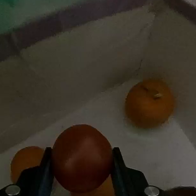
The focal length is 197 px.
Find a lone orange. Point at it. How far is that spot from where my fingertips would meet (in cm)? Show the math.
Where the fingertips would meet: at (83, 159), depth ≈ 12.9 cm
Lone orange: at (149, 103), depth ≈ 16.8 cm
Forward = object depth - fingertip depth = 16.8 - 12.9 = 3.9 cm
Right of the fingertips ≈ 5.9 cm
Down from the fingertips ≈ -3.8 cm
Distance = √(forward² + right² + down²) = √(3.9² + 5.9² + (-3.8)²) = 8.0 cm
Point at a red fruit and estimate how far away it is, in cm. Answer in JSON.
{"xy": [82, 159], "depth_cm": 9.9}
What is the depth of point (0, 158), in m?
0.191
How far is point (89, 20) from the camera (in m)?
0.116
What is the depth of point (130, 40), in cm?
15.1
